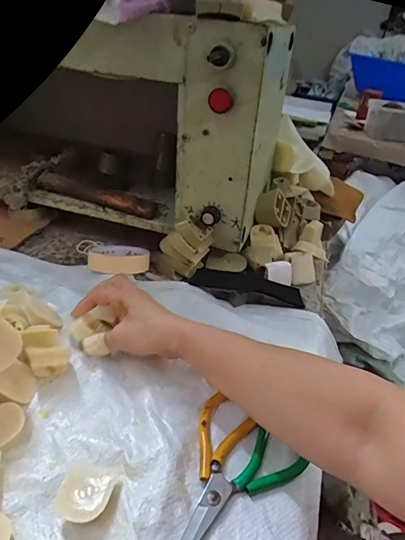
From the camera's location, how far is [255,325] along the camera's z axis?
499 millimetres

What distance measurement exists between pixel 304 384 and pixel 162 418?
0.138 m

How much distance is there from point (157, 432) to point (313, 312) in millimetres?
275

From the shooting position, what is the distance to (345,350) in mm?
890

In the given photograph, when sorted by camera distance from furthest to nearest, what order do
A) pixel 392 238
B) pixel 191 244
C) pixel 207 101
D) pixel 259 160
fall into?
pixel 392 238 > pixel 259 160 > pixel 191 244 > pixel 207 101

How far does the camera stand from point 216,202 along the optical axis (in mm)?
560

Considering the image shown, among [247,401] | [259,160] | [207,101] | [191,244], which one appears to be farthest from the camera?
[259,160]

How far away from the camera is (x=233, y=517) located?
323 mm

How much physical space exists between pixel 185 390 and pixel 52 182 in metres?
0.423

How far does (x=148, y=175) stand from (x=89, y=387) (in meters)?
0.421

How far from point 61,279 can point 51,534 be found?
33.3cm

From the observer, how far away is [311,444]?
0.312 metres

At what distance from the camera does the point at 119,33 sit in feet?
1.591

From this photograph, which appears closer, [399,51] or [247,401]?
[247,401]

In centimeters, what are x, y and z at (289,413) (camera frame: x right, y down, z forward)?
(6.8, 11.2, 32.2)

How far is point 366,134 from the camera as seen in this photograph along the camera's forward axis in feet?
4.362

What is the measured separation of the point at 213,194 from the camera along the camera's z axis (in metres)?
0.556

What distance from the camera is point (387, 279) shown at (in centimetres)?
99.6

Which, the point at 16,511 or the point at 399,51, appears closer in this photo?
the point at 16,511

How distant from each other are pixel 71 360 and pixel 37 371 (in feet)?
0.116

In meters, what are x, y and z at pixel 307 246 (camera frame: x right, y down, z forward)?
(0.155, -0.035, 0.612)

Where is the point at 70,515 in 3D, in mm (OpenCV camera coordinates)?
(-95, 178, 298)

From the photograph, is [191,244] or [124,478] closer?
[124,478]
